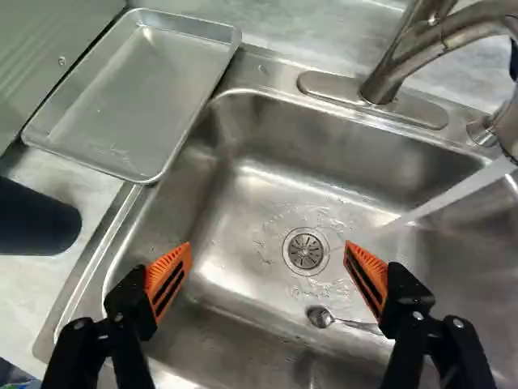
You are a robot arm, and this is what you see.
**Question:** Would it be wrong to say the metal tray at (119, 117) is in the right half of the picture?
**Answer:** Yes.

**Question:** To centre the metal tray at (119, 117) in the next shot, should the wrist yaw left or right?
**Answer:** Left.

